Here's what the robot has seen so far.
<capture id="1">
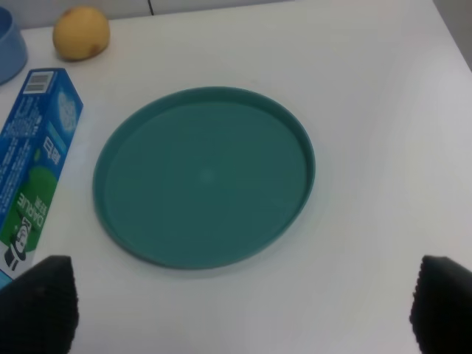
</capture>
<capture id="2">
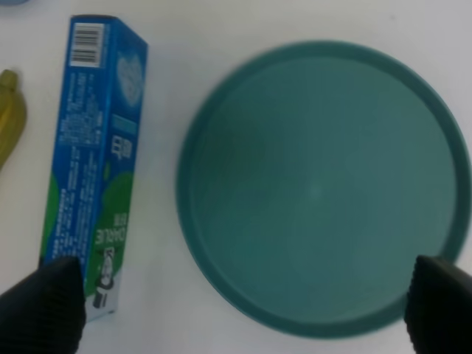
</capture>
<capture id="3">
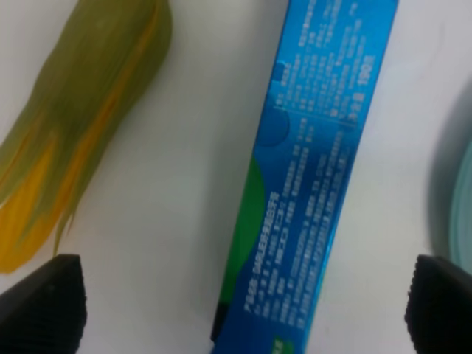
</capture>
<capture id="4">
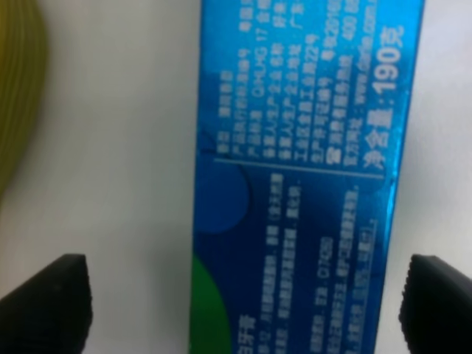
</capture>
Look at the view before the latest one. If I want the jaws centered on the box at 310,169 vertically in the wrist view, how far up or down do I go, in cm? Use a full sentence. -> The up/down offset of the box at 310,169 from the tool axis, in the tool frame, is 1 cm up.
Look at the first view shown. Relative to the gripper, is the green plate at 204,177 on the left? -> Yes
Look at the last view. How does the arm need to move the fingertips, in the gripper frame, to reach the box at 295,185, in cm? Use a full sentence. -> For the tool tip to get to the box at 295,185, move it 1 cm right, 4 cm up and 2 cm back.
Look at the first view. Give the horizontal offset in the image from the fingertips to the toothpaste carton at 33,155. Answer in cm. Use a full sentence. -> To line the gripper up with the toothpaste carton at 33,155, it needs to move 20 cm left.
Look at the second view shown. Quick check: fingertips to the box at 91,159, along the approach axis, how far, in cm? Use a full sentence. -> Moving straight along its axis, the tool tip reaches the level of the box at 91,159 after 22 cm.
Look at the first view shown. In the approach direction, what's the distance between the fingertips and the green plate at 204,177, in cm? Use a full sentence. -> The gripper's remaining advance to be level with the green plate at 204,177 is 33 cm.
